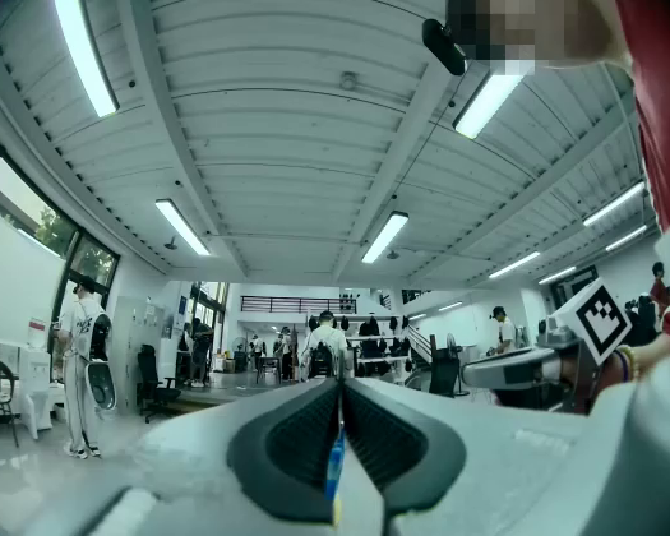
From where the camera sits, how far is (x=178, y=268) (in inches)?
135.53

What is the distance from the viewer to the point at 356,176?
72.07 inches

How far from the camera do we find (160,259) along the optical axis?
120.50 inches

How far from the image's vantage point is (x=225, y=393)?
2.96 m

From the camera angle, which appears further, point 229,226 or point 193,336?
point 193,336

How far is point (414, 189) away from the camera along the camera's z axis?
6.462 feet

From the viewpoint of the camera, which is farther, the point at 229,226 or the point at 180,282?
the point at 180,282

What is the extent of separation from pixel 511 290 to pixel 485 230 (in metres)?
2.96

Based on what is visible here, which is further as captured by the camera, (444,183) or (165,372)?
(165,372)

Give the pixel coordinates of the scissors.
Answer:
(333,457)

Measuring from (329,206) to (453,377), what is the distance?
242.5cm

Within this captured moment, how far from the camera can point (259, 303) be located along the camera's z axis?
472.7 cm

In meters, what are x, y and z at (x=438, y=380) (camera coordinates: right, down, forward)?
(1.264, 1.361, 1.954)

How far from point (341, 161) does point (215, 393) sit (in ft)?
13.81

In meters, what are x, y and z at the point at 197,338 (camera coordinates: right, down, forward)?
(-2.934, 1.475, 3.409)

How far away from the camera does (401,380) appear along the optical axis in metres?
2.90

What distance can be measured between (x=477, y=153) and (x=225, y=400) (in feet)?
15.80

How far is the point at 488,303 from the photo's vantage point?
4.34 metres
